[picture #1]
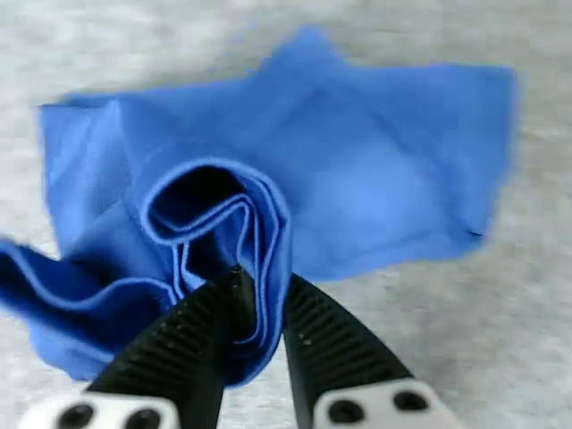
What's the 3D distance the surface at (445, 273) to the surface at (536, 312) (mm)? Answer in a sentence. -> The estimated distance from the surface at (536, 312) to the surface at (445, 273) is 62 mm.
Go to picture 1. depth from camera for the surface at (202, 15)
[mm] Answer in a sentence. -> Looking through the camera, the surface at (202, 15) is about 179 mm away.
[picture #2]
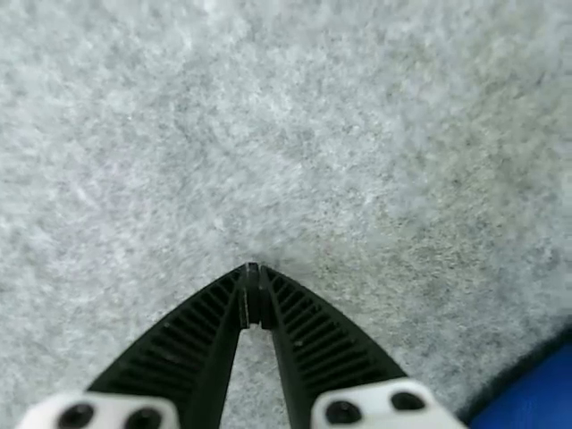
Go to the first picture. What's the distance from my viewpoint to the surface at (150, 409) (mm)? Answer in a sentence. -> Measured from the camera, the surface at (150, 409) is 72 mm away.
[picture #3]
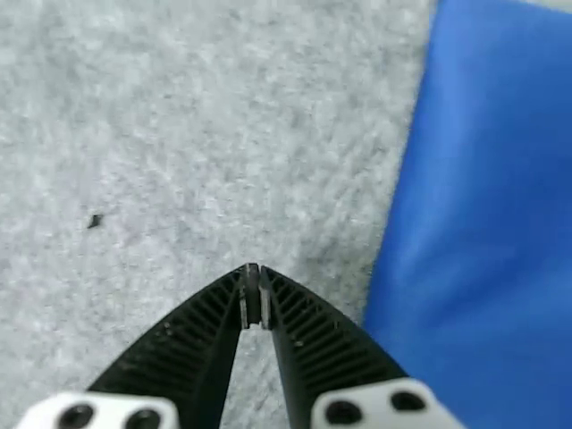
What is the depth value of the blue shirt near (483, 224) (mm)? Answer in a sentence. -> Relative to the camera, the blue shirt near (483, 224) sits at a depth of 142 mm.
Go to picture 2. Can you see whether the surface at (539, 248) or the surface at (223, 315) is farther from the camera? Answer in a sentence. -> For the surface at (539, 248) versus the surface at (223, 315), the deeper object is the surface at (539, 248).
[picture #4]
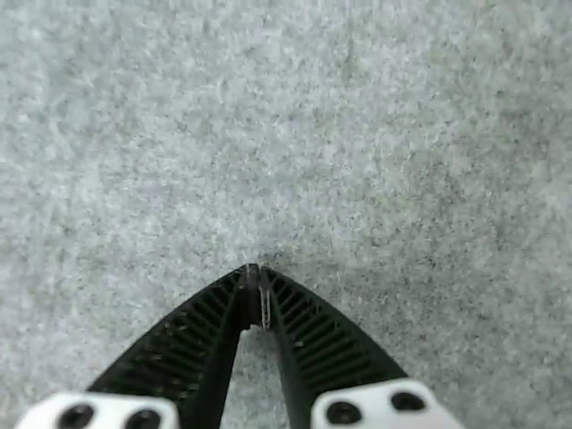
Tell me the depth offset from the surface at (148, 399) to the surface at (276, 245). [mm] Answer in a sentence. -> In this image, the surface at (276, 245) is behind the surface at (148, 399) by roughly 55 mm.
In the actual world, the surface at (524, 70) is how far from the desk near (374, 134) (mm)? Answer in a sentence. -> The straight-line distance between the surface at (524, 70) and the desk near (374, 134) is 51 mm.
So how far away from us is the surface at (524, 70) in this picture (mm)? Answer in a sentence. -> The camera sees the surface at (524, 70) at a depth of 128 mm.
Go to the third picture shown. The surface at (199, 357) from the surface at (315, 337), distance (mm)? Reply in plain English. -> Straight-line distance, the surface at (199, 357) to the surface at (315, 337): 26 mm.
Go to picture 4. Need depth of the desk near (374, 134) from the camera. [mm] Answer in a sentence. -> The distance from the camera to the desk near (374, 134) comes out to 130 mm.
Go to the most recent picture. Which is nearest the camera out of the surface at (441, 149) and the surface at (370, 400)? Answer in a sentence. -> In the comparison between the surface at (441, 149) and the surface at (370, 400), the closer to the camera is the surface at (370, 400).
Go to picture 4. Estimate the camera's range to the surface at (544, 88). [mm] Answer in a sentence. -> The camera sees the surface at (544, 88) at a depth of 128 mm.
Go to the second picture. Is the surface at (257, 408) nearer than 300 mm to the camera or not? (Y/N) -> Y.
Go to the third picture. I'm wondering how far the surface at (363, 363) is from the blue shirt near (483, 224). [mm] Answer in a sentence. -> The estimated distance from the surface at (363, 363) to the blue shirt near (483, 224) is 83 mm.
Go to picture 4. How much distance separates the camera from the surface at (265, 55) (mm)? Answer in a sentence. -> The camera depth at the surface at (265, 55) is 133 mm.
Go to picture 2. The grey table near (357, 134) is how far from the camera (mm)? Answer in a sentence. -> From where the picture was taken, the grey table near (357, 134) is about 114 mm away.
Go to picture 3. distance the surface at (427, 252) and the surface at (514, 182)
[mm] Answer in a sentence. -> The surface at (427, 252) and the surface at (514, 182) are 38 mm apart.
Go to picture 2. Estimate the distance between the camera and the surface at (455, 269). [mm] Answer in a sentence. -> Looking through the camera, the surface at (455, 269) is about 127 mm away.
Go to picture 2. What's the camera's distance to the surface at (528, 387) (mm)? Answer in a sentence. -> Relative to the camera, the surface at (528, 387) sits at a depth of 126 mm.
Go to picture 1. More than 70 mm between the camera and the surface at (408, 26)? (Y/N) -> Y.
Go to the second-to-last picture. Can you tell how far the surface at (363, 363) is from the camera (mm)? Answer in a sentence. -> Looking through the camera, the surface at (363, 363) is about 85 mm away.
